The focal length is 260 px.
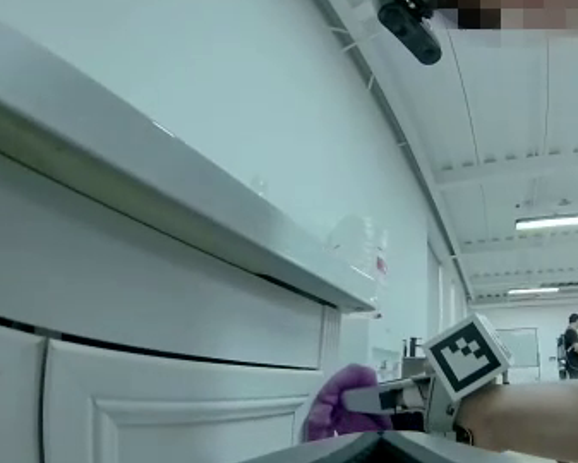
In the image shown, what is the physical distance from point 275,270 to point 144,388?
157 millimetres

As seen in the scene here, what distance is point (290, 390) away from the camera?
0.845ft

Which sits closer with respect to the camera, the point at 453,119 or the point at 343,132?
the point at 343,132

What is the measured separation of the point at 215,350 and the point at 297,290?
0.131 metres

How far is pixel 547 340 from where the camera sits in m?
2.939

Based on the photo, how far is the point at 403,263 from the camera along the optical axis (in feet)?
6.829

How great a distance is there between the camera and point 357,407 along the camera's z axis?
0.235 metres

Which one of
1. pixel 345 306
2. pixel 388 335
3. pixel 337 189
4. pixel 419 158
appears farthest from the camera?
pixel 419 158

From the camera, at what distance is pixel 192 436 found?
0.584 ft

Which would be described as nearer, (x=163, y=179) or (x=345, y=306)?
(x=163, y=179)

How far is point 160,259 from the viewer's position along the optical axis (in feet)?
0.711

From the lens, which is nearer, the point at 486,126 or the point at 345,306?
the point at 345,306

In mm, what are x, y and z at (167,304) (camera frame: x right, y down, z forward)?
(-101, 54, 210)

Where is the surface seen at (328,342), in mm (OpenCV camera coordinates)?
(50, 155, 343)

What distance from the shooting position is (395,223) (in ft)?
6.806

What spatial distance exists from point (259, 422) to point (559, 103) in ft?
10.428

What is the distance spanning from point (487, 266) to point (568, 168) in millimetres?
2560

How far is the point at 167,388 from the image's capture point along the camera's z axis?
0.579ft

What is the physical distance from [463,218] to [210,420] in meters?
4.298

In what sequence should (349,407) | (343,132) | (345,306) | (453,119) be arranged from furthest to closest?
1. (453,119)
2. (343,132)
3. (345,306)
4. (349,407)

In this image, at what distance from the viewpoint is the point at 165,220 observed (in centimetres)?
20.8

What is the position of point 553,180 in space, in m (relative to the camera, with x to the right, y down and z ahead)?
(3.164, -0.917, 2.263)

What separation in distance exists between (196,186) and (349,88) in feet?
6.421
